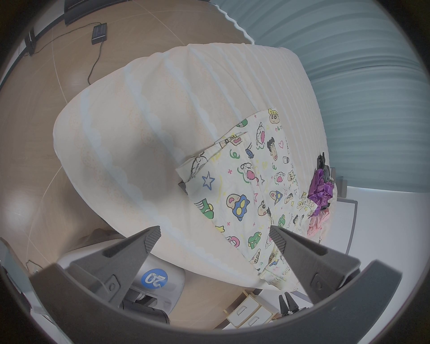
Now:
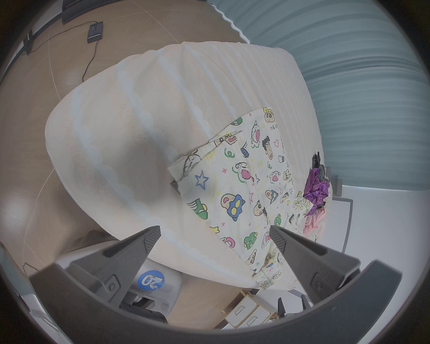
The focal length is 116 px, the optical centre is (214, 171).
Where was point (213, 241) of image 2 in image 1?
[218, 240]
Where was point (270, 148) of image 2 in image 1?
[275, 149]
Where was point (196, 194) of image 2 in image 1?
[203, 195]
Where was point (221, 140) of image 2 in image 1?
[226, 141]
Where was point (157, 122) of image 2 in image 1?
[165, 125]
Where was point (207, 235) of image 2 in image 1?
[212, 234]
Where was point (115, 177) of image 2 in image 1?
[124, 178]
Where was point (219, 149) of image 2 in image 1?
[225, 150]
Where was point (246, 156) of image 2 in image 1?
[251, 157]
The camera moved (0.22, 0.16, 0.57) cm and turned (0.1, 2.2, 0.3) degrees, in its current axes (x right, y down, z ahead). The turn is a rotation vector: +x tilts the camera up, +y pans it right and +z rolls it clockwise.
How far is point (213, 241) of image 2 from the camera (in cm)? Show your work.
In image 1: (218, 240)
Lens distortion: too large to triangulate
Estimated depth ≈ 19.4 cm
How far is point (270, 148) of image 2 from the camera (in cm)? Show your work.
In image 1: (275, 149)
Lens distortion: too large to triangulate
Estimated depth ≈ 29.9 cm
